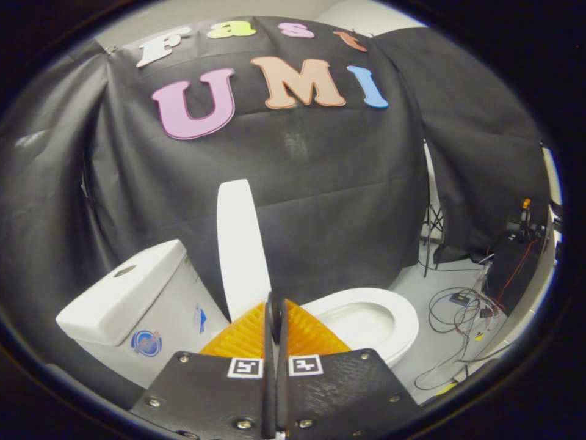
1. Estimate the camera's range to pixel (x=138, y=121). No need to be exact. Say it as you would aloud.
Five hundred one millimetres
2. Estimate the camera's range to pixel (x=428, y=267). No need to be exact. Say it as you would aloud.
One thousand one hundred thirty-eight millimetres
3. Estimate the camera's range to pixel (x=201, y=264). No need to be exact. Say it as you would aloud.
Six hundred seventy-three millimetres
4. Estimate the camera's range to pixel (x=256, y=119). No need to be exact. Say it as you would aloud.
Six hundred twenty-three millimetres
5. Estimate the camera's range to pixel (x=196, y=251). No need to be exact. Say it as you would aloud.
Six hundred fifty-nine millimetres
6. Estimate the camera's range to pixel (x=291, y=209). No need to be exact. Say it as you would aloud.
Seven hundred eighteen millimetres
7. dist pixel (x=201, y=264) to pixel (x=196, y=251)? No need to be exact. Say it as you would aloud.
Sixty-one millimetres
